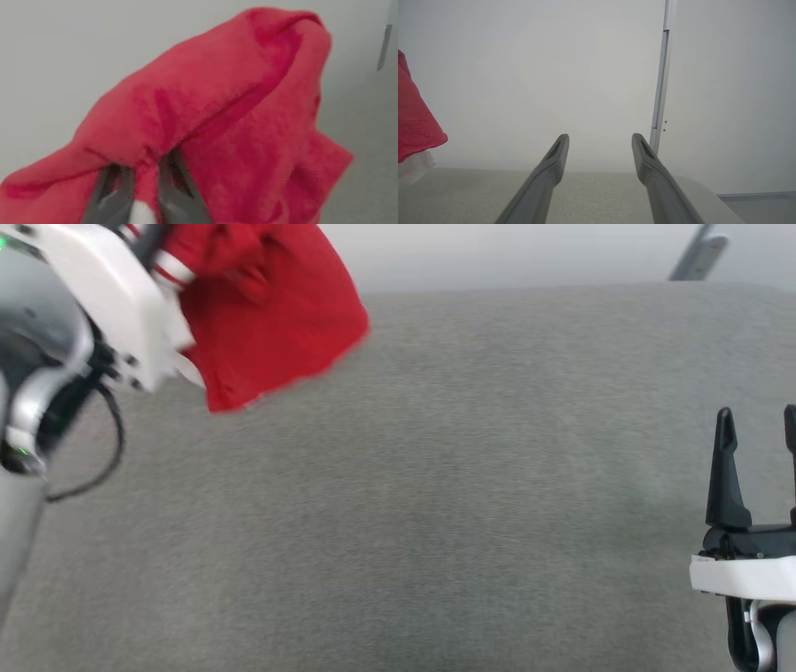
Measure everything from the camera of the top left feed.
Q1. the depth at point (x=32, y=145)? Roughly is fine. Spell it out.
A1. four hundred eighty-two millimetres

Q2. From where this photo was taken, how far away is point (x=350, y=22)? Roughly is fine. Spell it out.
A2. six hundred forty-two millimetres

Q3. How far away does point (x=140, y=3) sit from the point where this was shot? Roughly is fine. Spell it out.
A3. four hundred thirty-five millimetres

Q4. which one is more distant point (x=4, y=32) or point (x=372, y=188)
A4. point (x=372, y=188)

